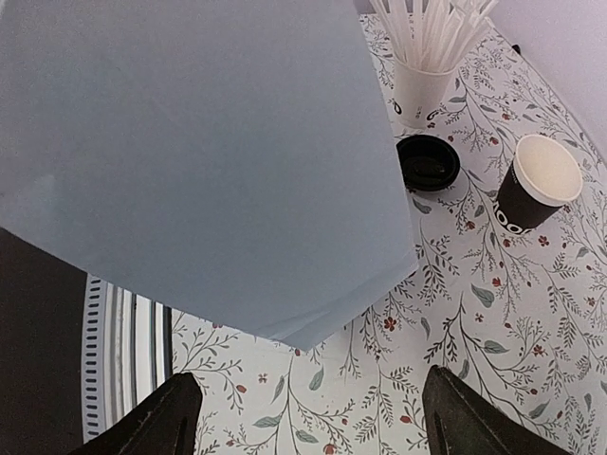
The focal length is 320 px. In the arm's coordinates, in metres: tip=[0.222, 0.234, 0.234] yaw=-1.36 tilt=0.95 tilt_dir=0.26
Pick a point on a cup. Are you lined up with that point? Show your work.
Cup: pixel (542, 180)
Spot straight below the gripper: (325, 388)
Gap right in the image ≈ 0.265 m
Gap up in the image ≈ 0.187 m
Image right, in the arm's axes = (cos(yaw), sin(yaw)) = (cos(-1.36), sin(-1.36)) = (0.209, -0.978)
Image up, in the arm's axes = (-sin(yaw), cos(yaw)) = (0.978, 0.209)
Move = gap right * image right + gap up * image up = 0.265 * (0.209, -0.978) + 0.187 * (0.978, 0.209) = (0.238, -0.220) m
New position = tip + move = (0.222, 0.234) + (0.238, -0.220) = (0.460, 0.014) m
Length of the move = sqrt(0.238^2 + (-0.220)^2) = 0.324 m
Lined up (within 0.02 m)? 0.324 >= 0.02, so no
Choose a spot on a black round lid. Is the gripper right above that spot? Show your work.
Black round lid: pixel (429, 160)
Spot straight below the gripper: (325, 388)
Gap right in the image ≈ 0.152 m
Gap up in the image ≈ 0.272 m
Image right, in the arm's axes = (cos(yaw), sin(yaw)) = (cos(-1.36), sin(-1.36)) = (0.209, -0.978)
Image up, in the arm's axes = (-sin(yaw), cos(yaw)) = (0.978, 0.209)
Move = gap right * image right + gap up * image up = 0.152 * (0.209, -0.978) + 0.272 * (0.978, 0.209) = (0.298, -0.092) m
New position = tip + move = (0.222, 0.234) + (0.298, -0.092) = (0.520, 0.142) m
Length of the move = sqrt(0.298^2 + (-0.092)^2) = 0.312 m
Lined up (within 0.02 m)? 0.312 >= 0.02, so no
